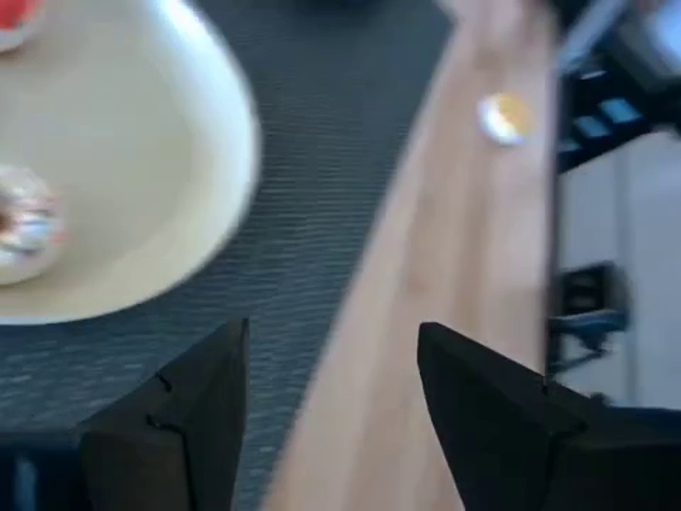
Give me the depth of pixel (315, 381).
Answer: About 25.8 cm.
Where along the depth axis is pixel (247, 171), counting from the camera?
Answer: About 24.2 cm.
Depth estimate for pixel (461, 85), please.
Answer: About 43.9 cm.
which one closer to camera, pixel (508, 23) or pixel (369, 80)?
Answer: Pixel (369, 80).
